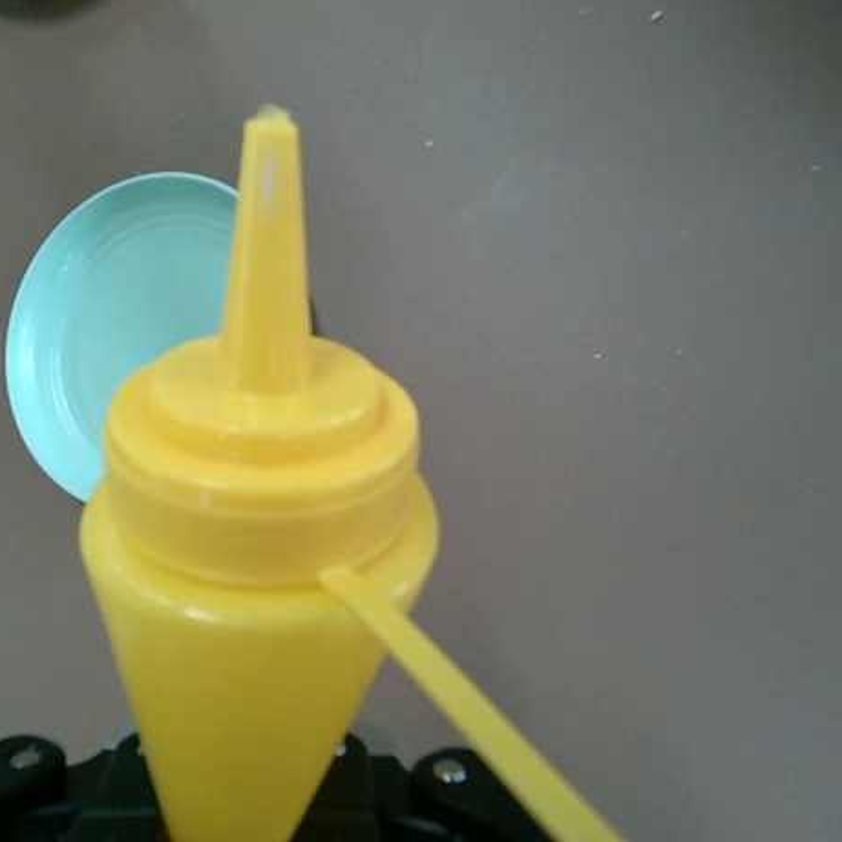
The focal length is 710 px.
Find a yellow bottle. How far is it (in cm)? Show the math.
Location: (262, 448)
Edges: (106, 430), (420, 582)
Size in pixels = sqrt((420 - 106)^2 + (582 - 430)^2) = 349 px
Physical size: about 3.8 cm
Distance from the camera = focal length * physical size / size in pixels = 710 * 3.8 / 349 = 7.7 cm
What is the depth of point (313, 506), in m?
0.072
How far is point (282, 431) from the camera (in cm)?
7.3
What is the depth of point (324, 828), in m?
0.091
